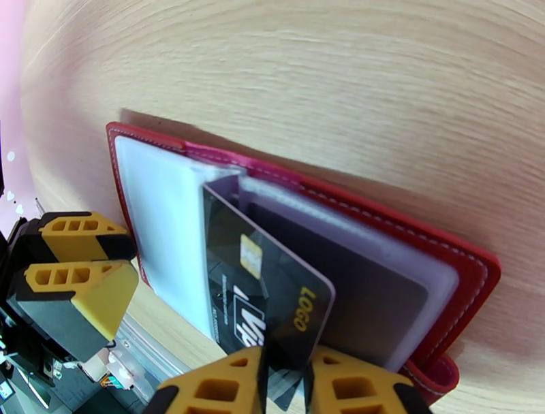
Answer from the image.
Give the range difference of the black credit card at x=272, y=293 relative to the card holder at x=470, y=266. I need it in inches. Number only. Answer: 0.8
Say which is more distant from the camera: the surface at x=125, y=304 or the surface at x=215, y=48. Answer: surface at x=125, y=304
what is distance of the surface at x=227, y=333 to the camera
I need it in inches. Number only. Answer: 4.3
